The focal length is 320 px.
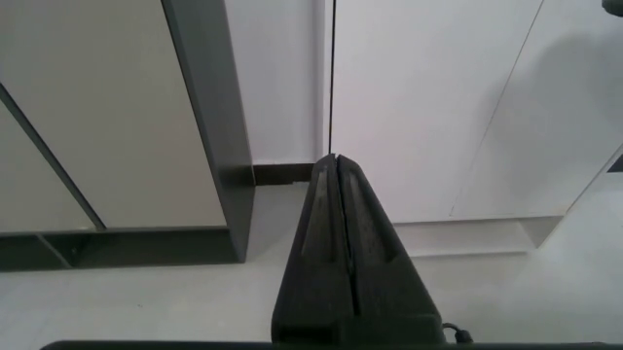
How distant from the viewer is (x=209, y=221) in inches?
22.80

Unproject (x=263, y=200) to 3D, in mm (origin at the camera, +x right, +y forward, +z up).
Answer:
(-123, 820, -53)

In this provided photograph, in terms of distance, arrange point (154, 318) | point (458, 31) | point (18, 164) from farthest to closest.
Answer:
point (154, 318) > point (18, 164) > point (458, 31)

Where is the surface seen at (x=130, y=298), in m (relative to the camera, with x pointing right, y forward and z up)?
(-0.359, 0.629, -0.237)

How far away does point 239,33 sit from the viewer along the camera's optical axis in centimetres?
60.9

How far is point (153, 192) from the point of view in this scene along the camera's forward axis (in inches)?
20.72

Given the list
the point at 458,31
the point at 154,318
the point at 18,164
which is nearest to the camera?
the point at 458,31

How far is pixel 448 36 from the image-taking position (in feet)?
1.226

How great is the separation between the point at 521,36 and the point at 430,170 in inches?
8.58

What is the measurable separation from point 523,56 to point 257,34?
0.447 m

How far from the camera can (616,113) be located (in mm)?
456

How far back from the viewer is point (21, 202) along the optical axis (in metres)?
0.527

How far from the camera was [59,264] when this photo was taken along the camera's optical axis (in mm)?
661

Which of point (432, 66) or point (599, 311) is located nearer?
point (432, 66)

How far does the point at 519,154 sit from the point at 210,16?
53.1 cm

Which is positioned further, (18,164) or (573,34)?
(18,164)

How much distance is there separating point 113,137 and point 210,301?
35.9cm

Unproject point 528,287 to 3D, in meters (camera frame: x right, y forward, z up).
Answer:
(0.444, 0.644, -0.219)

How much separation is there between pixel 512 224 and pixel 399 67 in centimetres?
52.3

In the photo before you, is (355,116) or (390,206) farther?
(390,206)

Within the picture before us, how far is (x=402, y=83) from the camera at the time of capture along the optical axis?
412mm

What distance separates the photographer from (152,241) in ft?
2.289

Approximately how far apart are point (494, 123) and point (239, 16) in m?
0.477
